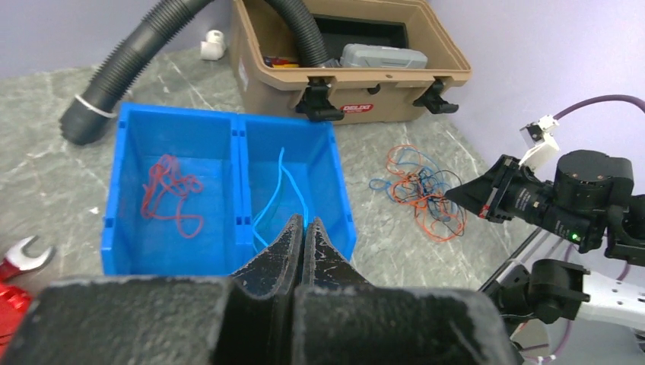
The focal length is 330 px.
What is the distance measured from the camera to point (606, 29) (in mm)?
580

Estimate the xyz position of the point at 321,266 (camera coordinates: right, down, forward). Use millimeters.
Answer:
(0, 22, 87)

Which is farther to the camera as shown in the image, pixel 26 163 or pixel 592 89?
pixel 592 89

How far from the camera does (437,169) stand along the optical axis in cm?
74.1

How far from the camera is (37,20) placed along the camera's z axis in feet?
1.571

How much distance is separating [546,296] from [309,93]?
48.6cm

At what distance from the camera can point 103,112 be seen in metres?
0.473

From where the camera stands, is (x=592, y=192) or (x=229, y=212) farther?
(x=229, y=212)

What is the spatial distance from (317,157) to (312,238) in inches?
18.08

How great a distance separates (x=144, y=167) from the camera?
504mm

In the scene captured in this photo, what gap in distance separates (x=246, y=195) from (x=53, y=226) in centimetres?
26.4

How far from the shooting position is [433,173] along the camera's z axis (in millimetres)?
730

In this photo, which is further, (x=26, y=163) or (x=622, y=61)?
(x=622, y=61)

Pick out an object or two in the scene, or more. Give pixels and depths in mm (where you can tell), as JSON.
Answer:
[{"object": "red cable", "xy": [165, 182]}, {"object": "wrench", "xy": [18, 255], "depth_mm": 402}, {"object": "blue cable", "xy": [278, 186]}]

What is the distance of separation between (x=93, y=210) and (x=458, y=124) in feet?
2.702

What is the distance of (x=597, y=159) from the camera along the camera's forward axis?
377mm

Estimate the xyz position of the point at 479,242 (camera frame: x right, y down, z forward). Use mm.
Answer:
(328, 121, 678)

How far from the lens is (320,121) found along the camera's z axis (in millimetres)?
495
